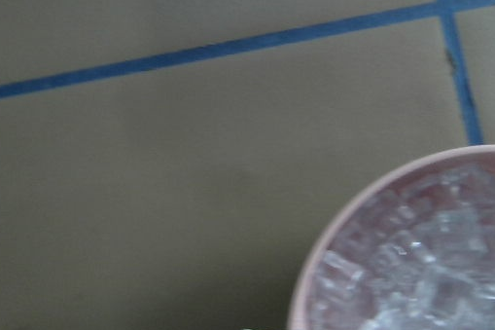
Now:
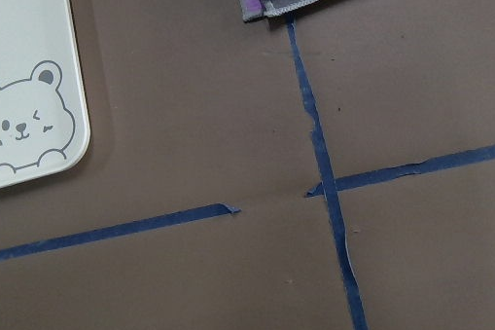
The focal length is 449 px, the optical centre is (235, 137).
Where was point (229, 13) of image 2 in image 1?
out of view
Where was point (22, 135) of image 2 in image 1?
out of view
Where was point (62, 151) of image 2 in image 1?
out of view
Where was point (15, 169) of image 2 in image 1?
out of view
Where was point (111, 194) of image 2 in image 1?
out of view
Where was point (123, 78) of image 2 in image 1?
out of view
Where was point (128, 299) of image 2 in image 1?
out of view
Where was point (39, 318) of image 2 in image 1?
out of view
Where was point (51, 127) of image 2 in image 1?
out of view
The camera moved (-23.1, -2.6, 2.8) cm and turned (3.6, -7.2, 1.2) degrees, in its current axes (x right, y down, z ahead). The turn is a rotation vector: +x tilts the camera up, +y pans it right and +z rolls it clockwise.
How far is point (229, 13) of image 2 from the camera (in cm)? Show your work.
In image 1: out of view, so can't triangulate
Depth ≈ 39.0 cm
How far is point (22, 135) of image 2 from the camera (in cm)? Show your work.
In image 1: out of view, so can't triangulate
Depth ≈ 42.5 cm
